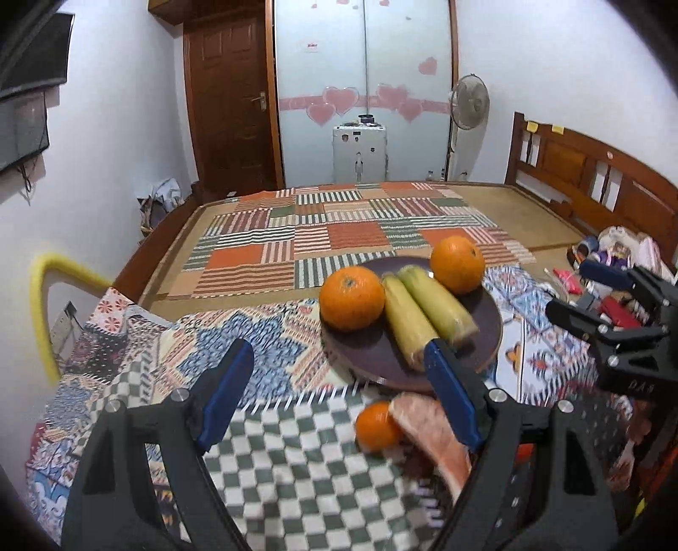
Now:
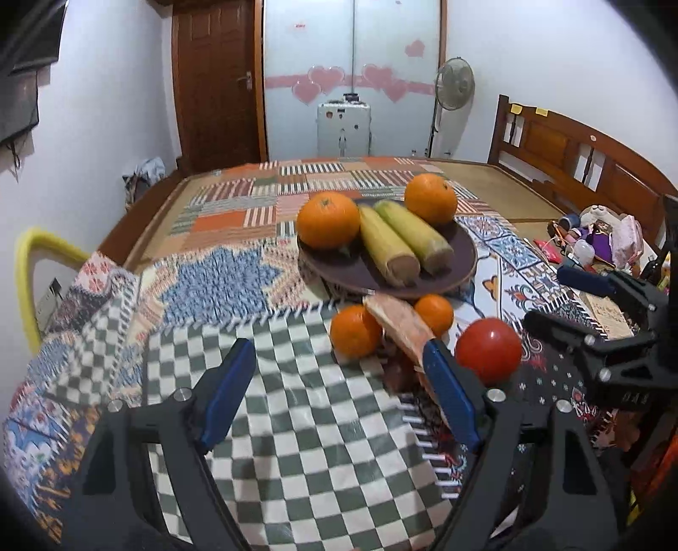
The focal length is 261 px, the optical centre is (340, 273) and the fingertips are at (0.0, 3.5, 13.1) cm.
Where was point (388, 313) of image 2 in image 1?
[413, 420]
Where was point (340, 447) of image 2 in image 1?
[362, 529]
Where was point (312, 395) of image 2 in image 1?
[337, 483]
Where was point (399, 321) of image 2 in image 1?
[422, 426]
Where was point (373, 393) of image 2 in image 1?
[394, 481]
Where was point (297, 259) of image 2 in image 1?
[319, 334]
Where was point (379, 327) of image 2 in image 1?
[403, 434]
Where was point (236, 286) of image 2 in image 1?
[258, 363]
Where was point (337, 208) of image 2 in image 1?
[361, 289]
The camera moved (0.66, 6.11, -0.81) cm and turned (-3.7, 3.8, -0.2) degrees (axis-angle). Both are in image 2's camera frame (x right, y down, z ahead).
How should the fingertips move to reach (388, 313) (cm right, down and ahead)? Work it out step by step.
Same point in image 1: (413, 420)
Lens distortion: too large to triangulate
Depth ≈ 16.1 cm
Right of the camera = (x - centre x) * depth / focal length = (388 - 340) * 16.1 / 261 = 3.0 cm
Down from the camera = (y - centre y) * depth / focal length = (313 - 273) * 16.1 / 261 = 2.5 cm
From the fingertips = (right, down, depth) - fingertips = (3.0, 2.5, 16.1) - (0.0, 3.5, 13.1) = (3.0, -1.0, 3.0) cm
Would the fingertips close on that exact spot? no
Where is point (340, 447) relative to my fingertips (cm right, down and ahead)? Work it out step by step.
Same point in image 1: (362, 529)
Lens distortion: too large to triangulate
Depth ≈ 13.1 cm
Right of the camera ≈ 0.0 cm
Down from the camera ≈ 10.5 cm
From the fingertips = (right, down, depth) - fingertips = (0.0, 10.5, 13.1) - (0.0, 3.5, 13.1) = (0.0, 7.0, 0.0) cm
Would the fingertips close on that exact spot? no
